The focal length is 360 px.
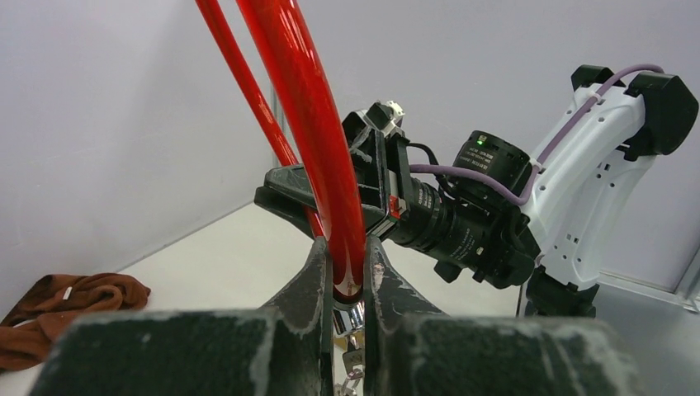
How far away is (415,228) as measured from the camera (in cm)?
28.9

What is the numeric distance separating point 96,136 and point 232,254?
331 millimetres

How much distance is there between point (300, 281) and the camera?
9.6 centimetres

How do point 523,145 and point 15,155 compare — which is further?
point 523,145

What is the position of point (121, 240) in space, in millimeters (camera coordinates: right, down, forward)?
(-471, 83, 713)

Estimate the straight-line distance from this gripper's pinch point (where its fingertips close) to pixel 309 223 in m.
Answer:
0.098

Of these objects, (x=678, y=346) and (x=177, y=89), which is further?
(x=177, y=89)

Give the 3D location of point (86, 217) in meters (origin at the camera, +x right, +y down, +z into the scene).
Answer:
(-0.490, 0.033, 0.642)

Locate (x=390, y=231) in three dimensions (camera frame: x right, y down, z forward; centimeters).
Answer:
(2.5, 2.3, 25.8)

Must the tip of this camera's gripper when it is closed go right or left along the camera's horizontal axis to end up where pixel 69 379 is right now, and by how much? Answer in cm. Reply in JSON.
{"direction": "left", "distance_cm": 2.3}

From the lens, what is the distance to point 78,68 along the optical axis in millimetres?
574

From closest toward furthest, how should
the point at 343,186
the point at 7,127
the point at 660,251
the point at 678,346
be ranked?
the point at 343,186
the point at 7,127
the point at 678,346
the point at 660,251

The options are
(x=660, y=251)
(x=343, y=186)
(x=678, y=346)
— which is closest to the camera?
(x=343, y=186)

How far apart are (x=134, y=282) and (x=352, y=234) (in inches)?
25.46

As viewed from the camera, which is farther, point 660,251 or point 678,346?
point 660,251

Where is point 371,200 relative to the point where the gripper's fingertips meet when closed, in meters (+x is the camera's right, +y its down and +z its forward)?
(0.013, -0.017, 0.104)

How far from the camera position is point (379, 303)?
0.081 m

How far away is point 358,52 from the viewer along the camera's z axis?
2.809ft

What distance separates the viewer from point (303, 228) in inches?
9.76

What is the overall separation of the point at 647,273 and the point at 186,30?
1.087 metres

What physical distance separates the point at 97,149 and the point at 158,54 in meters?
0.214

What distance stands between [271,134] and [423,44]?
0.644m

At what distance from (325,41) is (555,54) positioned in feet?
1.692

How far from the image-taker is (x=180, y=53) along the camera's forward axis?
72.4cm

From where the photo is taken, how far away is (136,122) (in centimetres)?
68.1

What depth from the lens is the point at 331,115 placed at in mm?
91

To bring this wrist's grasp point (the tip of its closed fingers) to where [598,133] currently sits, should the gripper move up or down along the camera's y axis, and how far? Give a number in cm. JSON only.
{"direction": "up", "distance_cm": 8.5}
